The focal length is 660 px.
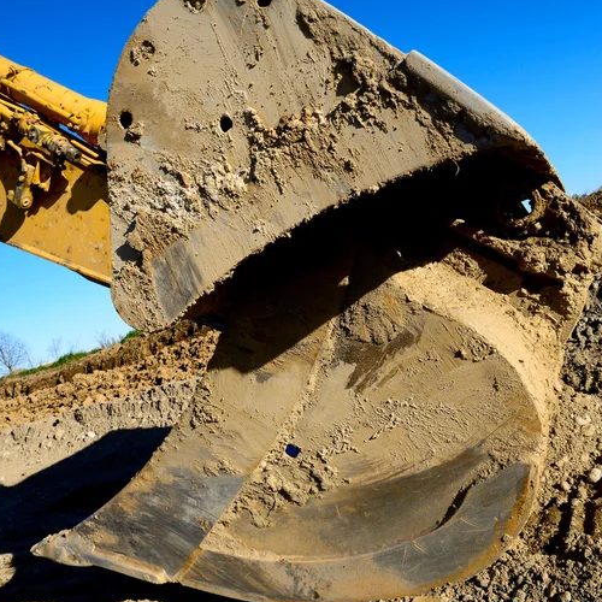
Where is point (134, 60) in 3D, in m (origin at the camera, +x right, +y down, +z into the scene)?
(-0.58, -0.83, 2.27)

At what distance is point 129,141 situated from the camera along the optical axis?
232cm

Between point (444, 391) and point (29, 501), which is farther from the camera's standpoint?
point (29, 501)

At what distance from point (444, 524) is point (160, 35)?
6.51 ft

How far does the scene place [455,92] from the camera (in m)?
1.91

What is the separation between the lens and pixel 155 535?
266 cm

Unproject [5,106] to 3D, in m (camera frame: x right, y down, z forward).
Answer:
(-1.38, -0.91, 3.07)

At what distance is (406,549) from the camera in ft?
8.02

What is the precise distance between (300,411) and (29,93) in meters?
1.97

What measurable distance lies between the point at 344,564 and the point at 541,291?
4.18 ft

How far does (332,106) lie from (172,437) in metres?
1.43

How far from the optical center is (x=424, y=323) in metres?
2.41

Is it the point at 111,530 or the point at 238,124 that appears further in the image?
the point at 111,530

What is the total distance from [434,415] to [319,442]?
446mm

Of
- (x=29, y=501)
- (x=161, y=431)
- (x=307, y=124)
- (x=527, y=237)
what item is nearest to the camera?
(x=307, y=124)

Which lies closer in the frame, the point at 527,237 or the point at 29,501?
the point at 527,237

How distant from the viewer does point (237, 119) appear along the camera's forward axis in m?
2.17

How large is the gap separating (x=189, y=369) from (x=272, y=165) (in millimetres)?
6447

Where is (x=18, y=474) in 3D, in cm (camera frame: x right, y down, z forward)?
(-296, 183, 689)

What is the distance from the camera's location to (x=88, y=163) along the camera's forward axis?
297cm

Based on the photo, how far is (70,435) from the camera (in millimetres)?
7476

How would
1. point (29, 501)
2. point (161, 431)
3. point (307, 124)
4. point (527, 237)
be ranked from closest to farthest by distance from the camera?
point (307, 124), point (527, 237), point (29, 501), point (161, 431)

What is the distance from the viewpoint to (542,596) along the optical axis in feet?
7.38
